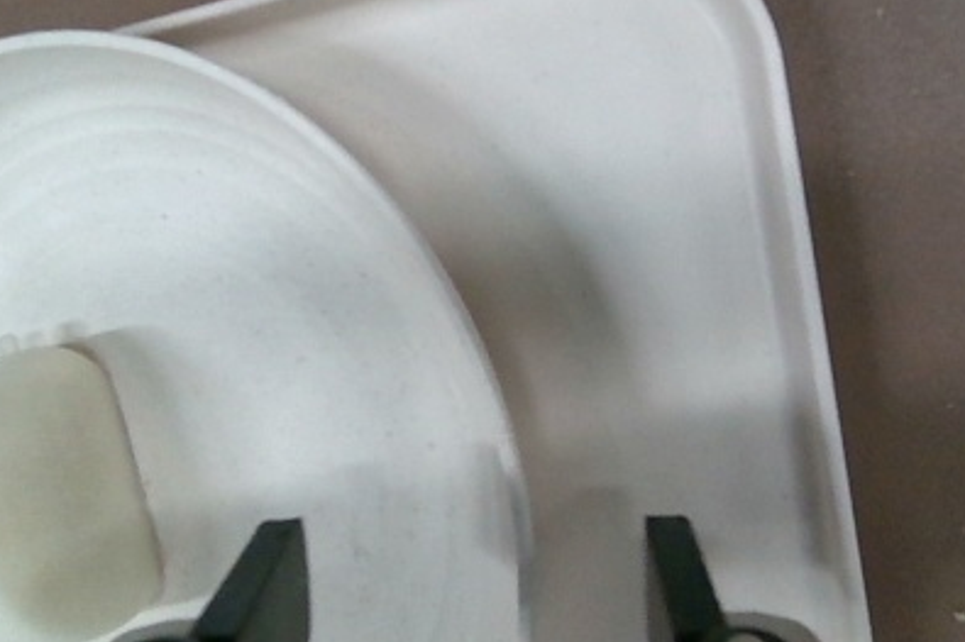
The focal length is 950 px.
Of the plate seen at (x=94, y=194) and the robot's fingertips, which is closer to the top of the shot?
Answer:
the plate seen at (x=94, y=194)
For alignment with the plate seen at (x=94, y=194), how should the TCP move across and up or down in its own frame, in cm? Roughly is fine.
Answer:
left by 9 cm, up by 6 cm
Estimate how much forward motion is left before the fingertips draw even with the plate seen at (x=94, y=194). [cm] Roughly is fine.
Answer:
~5 cm
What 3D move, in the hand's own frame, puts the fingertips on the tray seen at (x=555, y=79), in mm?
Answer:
right by 15 mm, up by 83 mm, forward by 25 mm
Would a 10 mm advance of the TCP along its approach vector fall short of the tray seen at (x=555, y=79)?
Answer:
yes
